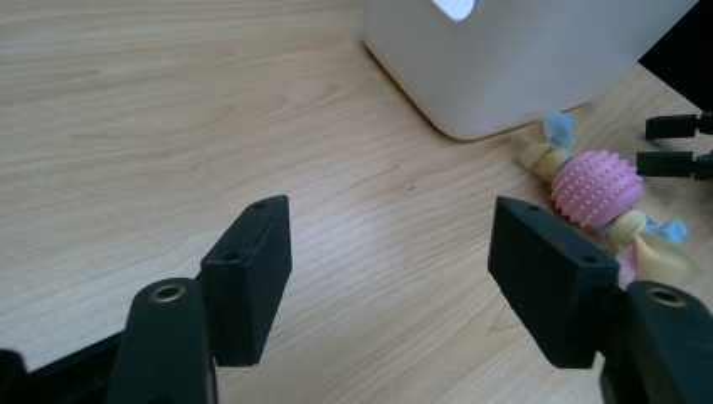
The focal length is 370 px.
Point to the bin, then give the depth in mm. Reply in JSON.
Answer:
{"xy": [505, 59], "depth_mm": 237}

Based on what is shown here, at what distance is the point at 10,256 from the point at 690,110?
67.5 centimetres

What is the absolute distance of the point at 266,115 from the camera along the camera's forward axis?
0.274m

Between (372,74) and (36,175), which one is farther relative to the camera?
(372,74)

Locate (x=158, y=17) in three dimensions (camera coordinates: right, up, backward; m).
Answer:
(-0.167, 0.156, -0.306)

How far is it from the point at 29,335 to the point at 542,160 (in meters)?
0.340

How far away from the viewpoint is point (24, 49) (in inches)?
9.84

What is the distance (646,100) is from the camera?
1.467ft

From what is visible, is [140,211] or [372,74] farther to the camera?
[372,74]

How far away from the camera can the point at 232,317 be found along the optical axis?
2.85 inches

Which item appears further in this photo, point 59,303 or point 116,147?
point 116,147

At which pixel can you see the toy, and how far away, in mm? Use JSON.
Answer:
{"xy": [596, 187], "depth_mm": 254}

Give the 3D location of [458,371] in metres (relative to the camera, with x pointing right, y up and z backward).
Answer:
(0.056, -0.094, -0.202)

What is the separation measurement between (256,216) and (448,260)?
6.99 inches

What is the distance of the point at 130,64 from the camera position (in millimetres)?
267

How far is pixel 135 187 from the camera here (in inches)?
8.44

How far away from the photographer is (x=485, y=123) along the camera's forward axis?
288mm

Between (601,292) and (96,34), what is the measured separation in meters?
0.352

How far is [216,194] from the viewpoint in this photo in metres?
0.226
